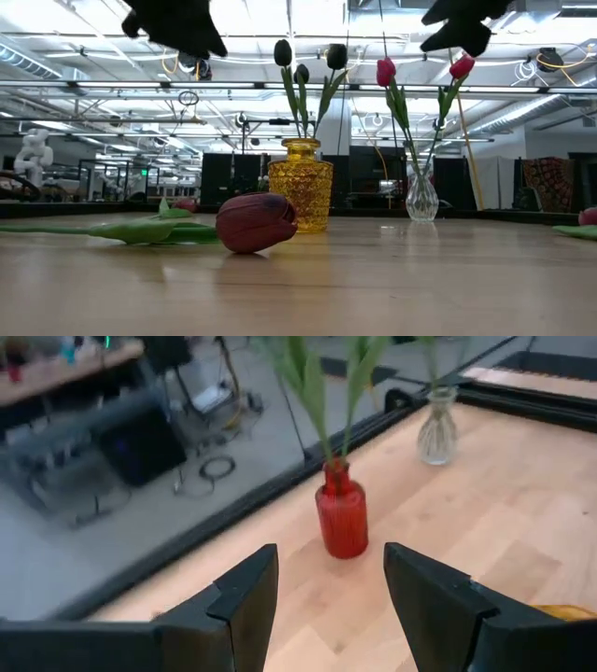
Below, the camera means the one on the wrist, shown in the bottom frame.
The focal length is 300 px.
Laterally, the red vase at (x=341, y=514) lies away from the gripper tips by 3.4 cm to the right.
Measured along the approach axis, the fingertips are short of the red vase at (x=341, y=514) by 22.0 cm.
